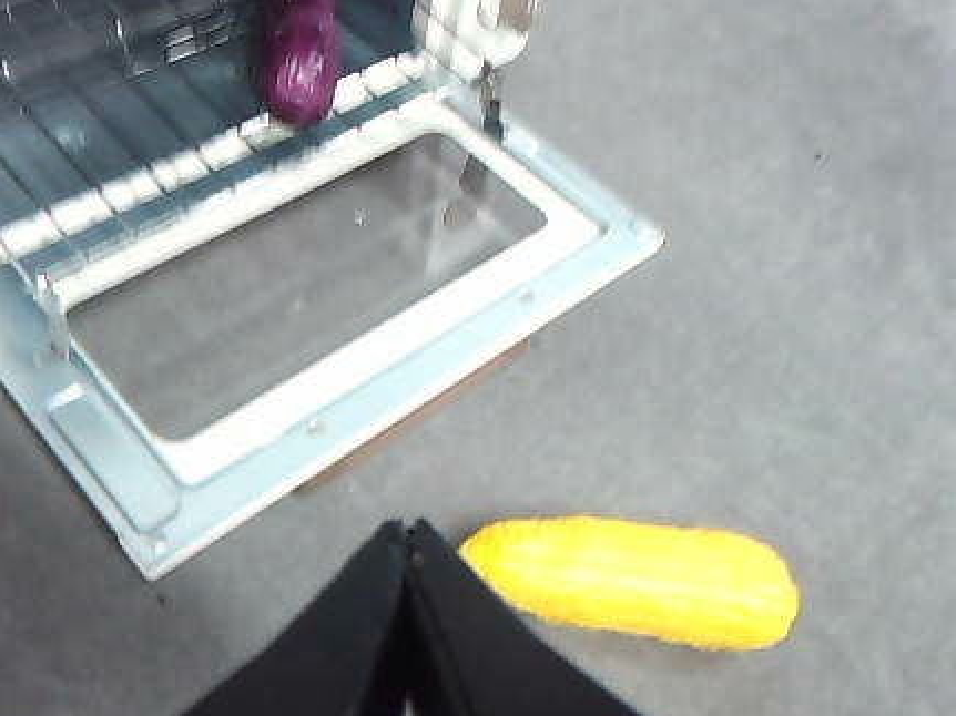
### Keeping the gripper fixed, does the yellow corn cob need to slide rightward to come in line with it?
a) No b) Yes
a

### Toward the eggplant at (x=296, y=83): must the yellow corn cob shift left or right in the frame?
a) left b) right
a

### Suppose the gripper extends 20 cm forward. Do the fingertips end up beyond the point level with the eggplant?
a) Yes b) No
b

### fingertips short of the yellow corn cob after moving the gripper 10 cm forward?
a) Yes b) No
a

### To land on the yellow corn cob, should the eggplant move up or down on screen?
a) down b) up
a

